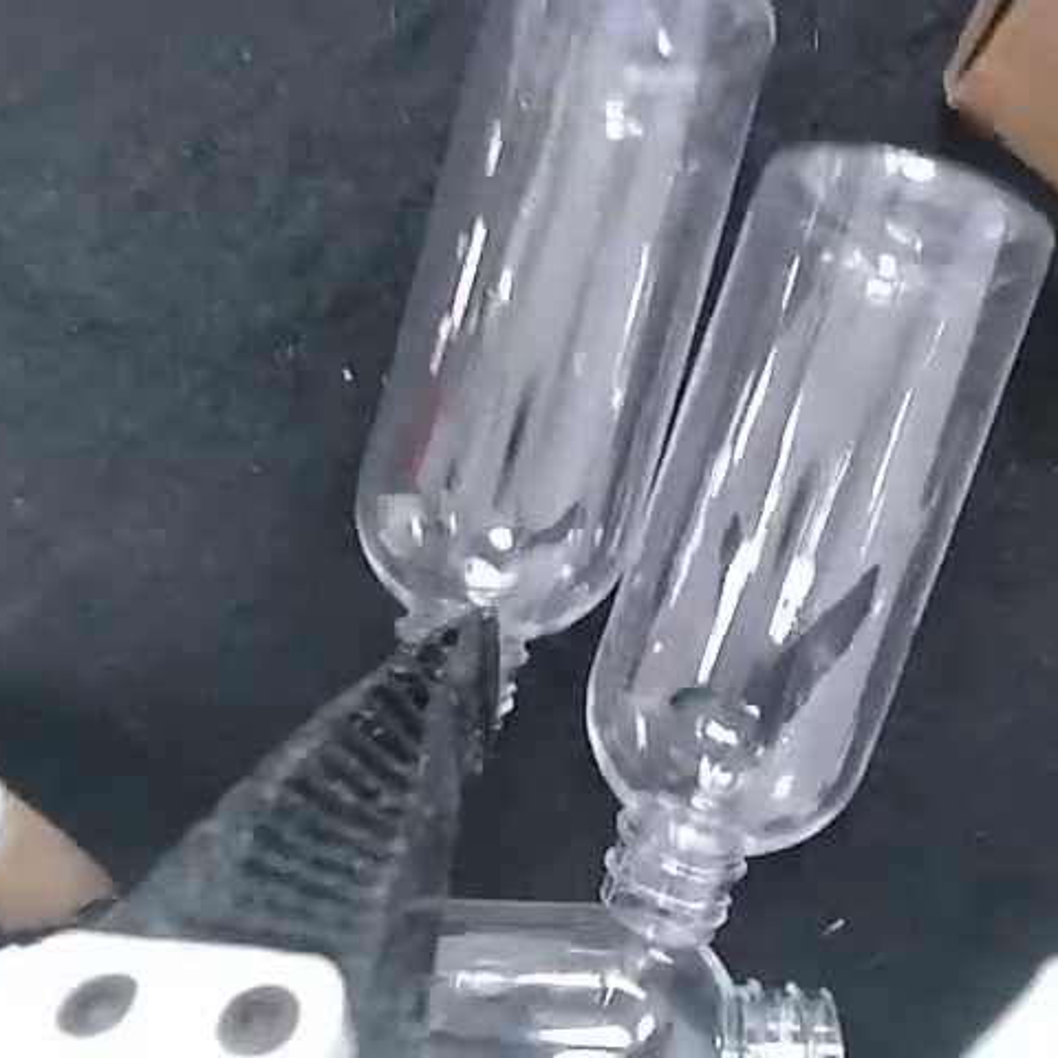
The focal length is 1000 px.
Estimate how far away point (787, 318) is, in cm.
14.4
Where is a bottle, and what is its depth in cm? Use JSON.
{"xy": [602, 120], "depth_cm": 14.7}
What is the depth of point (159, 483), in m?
0.176
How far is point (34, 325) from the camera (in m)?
0.177
